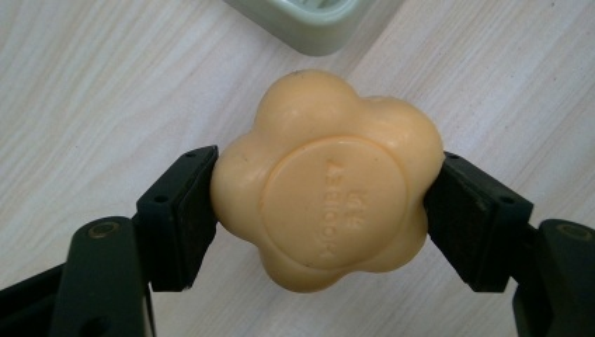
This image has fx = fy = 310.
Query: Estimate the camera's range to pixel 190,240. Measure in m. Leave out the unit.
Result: 0.076
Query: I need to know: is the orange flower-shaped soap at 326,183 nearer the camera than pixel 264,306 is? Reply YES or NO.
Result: YES
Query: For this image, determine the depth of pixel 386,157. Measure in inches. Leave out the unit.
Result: 3.0
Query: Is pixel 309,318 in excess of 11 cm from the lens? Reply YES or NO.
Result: YES
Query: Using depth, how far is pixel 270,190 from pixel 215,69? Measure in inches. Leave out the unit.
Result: 4.5
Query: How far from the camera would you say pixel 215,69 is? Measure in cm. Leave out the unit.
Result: 16.5
